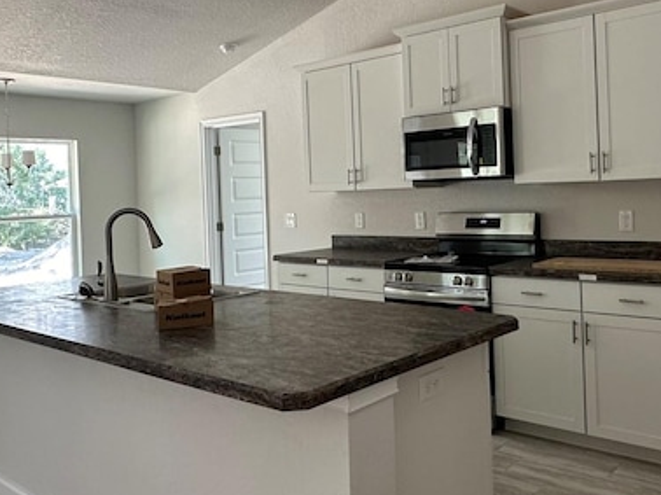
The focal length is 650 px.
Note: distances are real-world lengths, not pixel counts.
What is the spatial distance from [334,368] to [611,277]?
5.86 ft

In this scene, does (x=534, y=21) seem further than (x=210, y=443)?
Yes

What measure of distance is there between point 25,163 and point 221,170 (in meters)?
1.59

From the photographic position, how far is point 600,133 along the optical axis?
120 inches

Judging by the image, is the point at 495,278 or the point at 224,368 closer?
the point at 224,368

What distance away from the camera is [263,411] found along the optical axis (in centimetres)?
185

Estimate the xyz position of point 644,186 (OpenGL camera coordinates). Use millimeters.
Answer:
(1658, 318, -3210)

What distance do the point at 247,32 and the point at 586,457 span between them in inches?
149

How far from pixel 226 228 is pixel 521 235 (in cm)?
328

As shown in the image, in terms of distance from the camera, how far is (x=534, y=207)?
146 inches

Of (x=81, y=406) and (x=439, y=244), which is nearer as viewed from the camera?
(x=81, y=406)

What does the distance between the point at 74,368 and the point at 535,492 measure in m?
1.92

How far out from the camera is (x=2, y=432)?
3.13m

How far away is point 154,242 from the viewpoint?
2.58 m

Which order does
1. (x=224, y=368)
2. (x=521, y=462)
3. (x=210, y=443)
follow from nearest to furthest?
(x=224, y=368) → (x=210, y=443) → (x=521, y=462)

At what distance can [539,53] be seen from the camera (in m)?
3.24

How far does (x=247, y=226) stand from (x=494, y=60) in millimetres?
3539

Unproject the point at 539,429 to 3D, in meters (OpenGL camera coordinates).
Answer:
(1.09, -0.94, -3.32)

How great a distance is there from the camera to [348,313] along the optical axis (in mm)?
2278

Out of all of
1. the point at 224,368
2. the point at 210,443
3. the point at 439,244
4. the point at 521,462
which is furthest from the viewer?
the point at 439,244

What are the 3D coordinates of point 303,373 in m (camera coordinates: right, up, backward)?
(-0.06, -0.29, -1.58)

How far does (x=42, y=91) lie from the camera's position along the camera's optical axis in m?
6.26

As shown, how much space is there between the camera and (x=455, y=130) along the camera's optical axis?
3.58 metres
